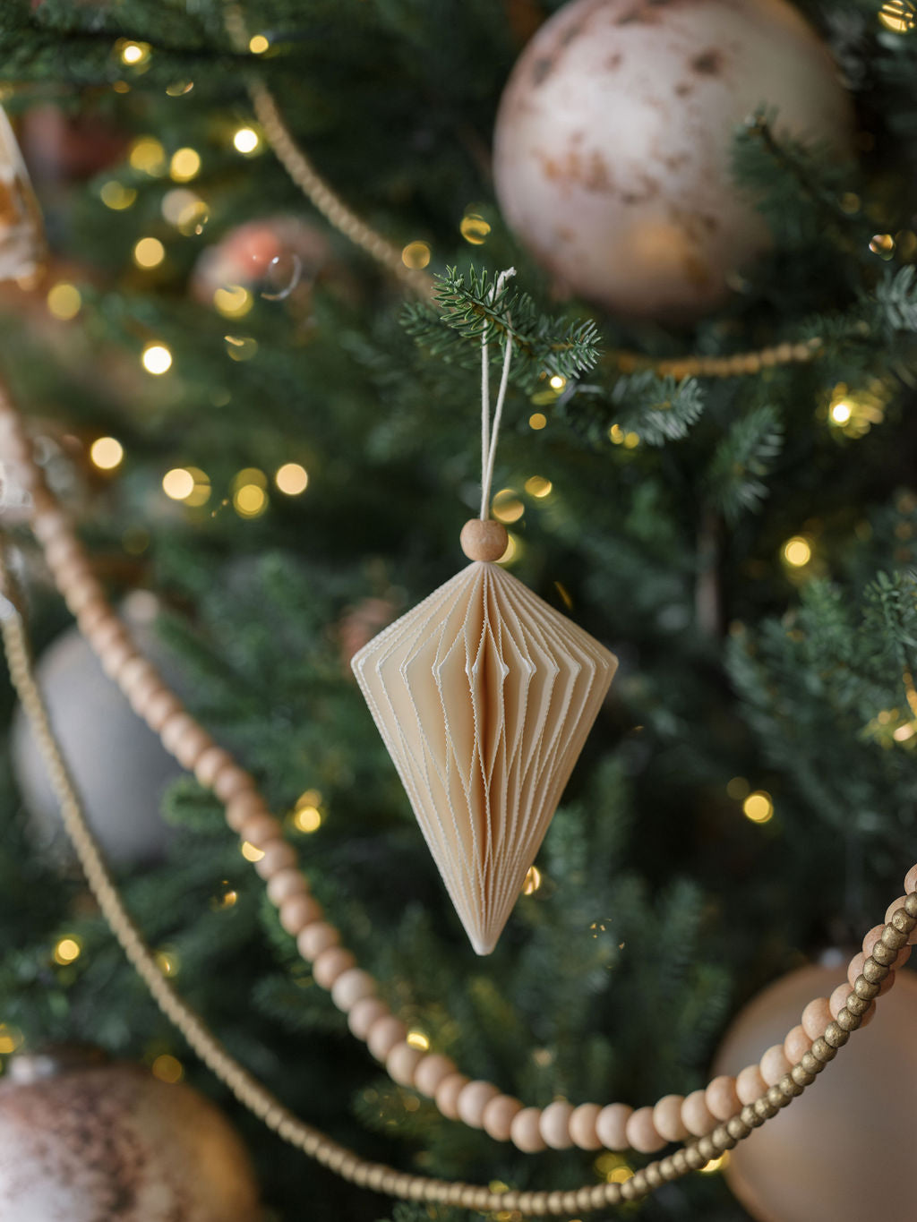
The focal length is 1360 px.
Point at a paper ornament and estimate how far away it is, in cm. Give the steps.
Position in the image: (484, 727)
Edge pixels: (481, 522), (484, 951)
Span in pixels = sqrt((484 - 481)^2 + (951 - 522)^2) = 429 px
Real span ≈ 12.3 cm
Depth = focal length * real span / span in pixels = 1360 * 12.3 / 429 = 39.0 cm
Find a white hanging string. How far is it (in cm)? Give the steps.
Position in the image: (485, 405)
Edge pixels: (483, 519), (508, 268)
Span in pixels = sqrt((508 - 483)^2 + (519 - 268)^2) = 252 px
Real span ≈ 7.5 cm
Depth = focal length * real span / span in pixels = 1360 * 7.5 / 252 = 40.5 cm
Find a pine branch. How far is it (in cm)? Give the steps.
Position in the image: (501, 324)
Edge pixels: (405, 307), (598, 355)
Span in pixels = sqrt((598 - 405)^2 + (355 - 307)^2) = 199 px
Real span ≈ 5.8 cm
Depth = focal length * real span / span in pixels = 1360 * 5.8 / 199 = 39.6 cm
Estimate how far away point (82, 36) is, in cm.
48.4
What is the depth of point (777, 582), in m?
0.564
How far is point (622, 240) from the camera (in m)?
0.472
